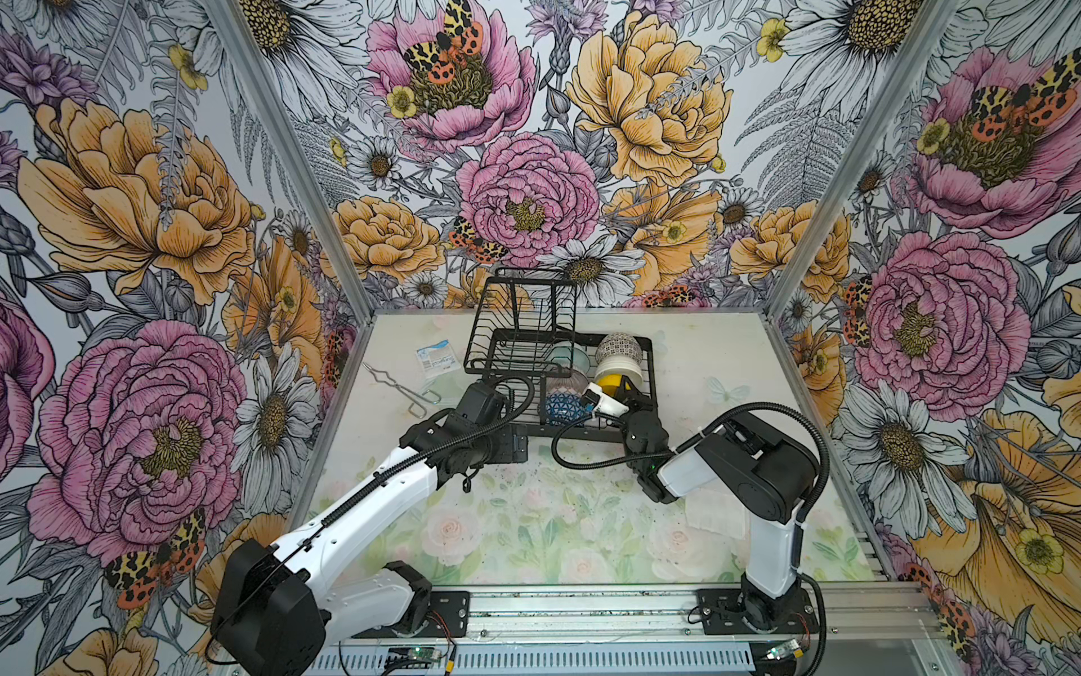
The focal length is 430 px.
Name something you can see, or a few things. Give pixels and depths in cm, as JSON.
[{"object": "metal wire tongs", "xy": [429, 395], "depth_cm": 105.8}, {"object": "small blue white packet", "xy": [436, 359], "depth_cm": 112.0}]
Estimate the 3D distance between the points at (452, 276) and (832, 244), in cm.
96.8
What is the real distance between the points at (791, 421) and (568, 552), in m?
0.502
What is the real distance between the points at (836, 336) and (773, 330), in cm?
25.4
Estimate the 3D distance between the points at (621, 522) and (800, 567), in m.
0.338
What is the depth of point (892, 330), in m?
0.848
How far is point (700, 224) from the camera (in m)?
1.067
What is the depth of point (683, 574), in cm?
80.0
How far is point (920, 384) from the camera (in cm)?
79.0
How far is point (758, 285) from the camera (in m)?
1.226
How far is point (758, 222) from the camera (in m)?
1.067
